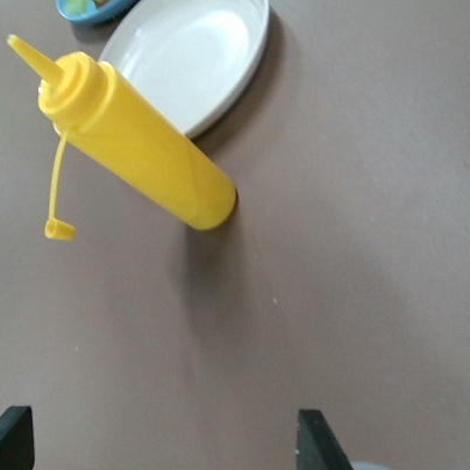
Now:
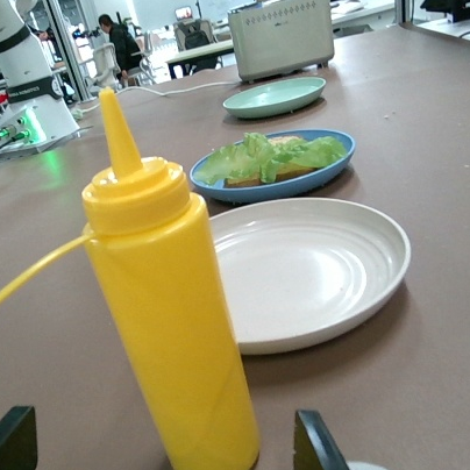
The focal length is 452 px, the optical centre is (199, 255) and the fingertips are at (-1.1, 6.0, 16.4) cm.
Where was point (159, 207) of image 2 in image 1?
[92, 89]
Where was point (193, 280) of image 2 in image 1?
[139, 118]
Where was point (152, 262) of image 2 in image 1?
[110, 123]
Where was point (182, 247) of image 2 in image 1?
[120, 104]
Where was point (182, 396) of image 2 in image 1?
[173, 184]
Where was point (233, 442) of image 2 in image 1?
[217, 191]
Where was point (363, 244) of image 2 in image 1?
out of view
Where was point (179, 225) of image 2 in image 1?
[110, 92]
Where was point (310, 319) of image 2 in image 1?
[223, 83]
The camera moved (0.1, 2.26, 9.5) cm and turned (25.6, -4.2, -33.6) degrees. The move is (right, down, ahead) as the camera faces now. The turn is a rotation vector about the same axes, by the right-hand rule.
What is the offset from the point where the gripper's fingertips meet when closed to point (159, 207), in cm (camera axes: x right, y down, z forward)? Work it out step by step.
Match in image 1: (92, 89)
Lens distortion: small
With the camera's turn undone = (92, 89) rotated by (-25.6, 4.2, 33.6) degrees = (177, 269)
Parallax in y = 269 - 207 = 62 px
Pixels from centre = 269 - 255 = 14 px
Depth = (focal length * move down - pixels from centre * move ahead) / parallax = (452 * 2.26 - 14 * 9.5) / 62 = (1021.52 - 133) / 62 = 888.52 / 62 = 14.3 cm
Right of the camera = (x - centre x) * depth / focal length = (159 - 199) * 14.3 / 452 = -1.3 cm
Down from the camera = (y - centre y) * depth / focal length = (207 - 255) * 14.3 / 452 = -1.5 cm
From the fingertips = (right, down, depth) - fingertips = (-1.3, -1.5, 14.3) - (-1.1, 6.0, 16.4) = (-0.2, -7.5, -2.1) cm
Between the fingers? no
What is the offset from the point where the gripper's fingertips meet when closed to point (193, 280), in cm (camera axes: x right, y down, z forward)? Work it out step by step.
Match in image 1: (139, 118)
Lens distortion: small, but the point shifts too little to triangulate reliably
Depth by eye ≈ 15.9 cm
Right of the camera = (x - centre x) * depth / focal length = (193 - 199) * 15.9 / 452 = -0.2 cm
Down from the camera = (y - centre y) * depth / focal length = (280 - 255) * 15.9 / 452 = 0.9 cm
From the fingertips = (right, down, depth) - fingertips = (-0.2, 0.9, 15.9) - (-1.1, 6.0, 16.4) = (0.9, -5.1, -0.5) cm
Between the fingers? no
